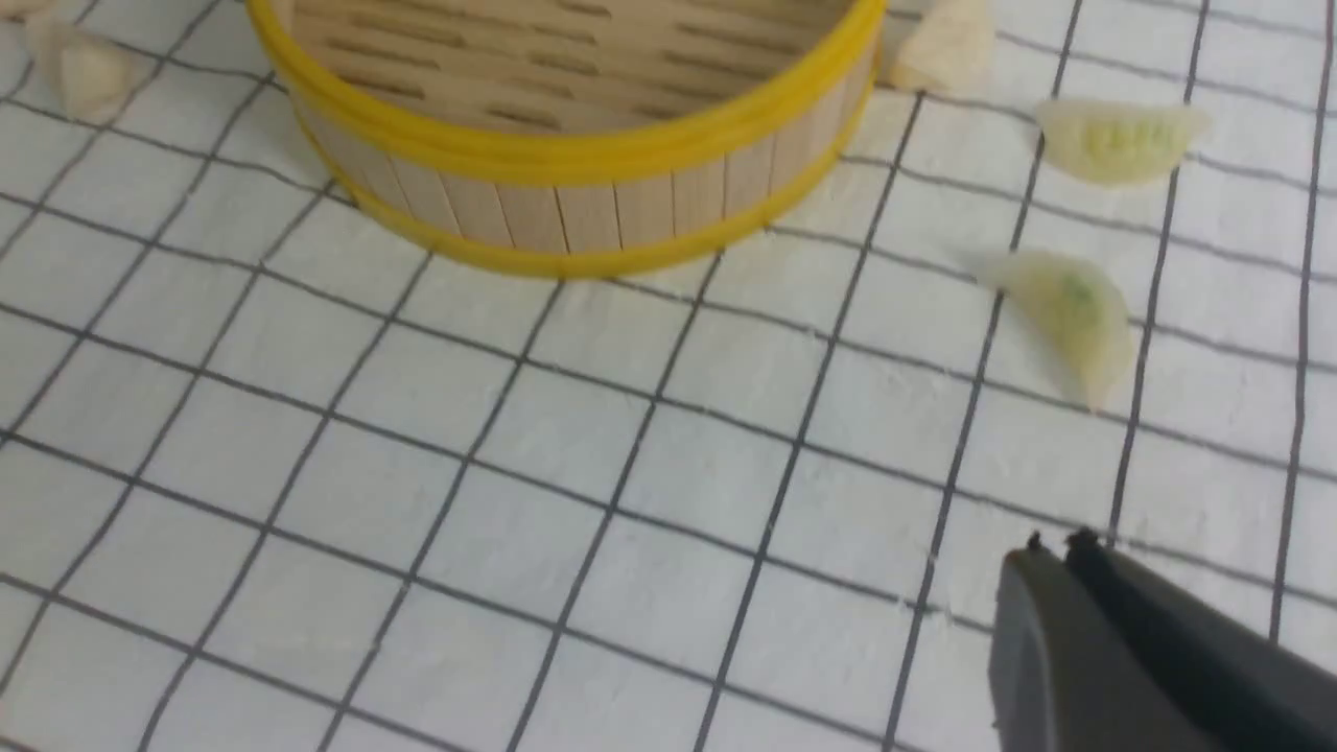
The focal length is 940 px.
The yellowish dumpling near <1116, 142> is approximately 3 centimeters in width.
From the lens, the yellowish dumpling near <1116, 142> is about 33 centimeters away.
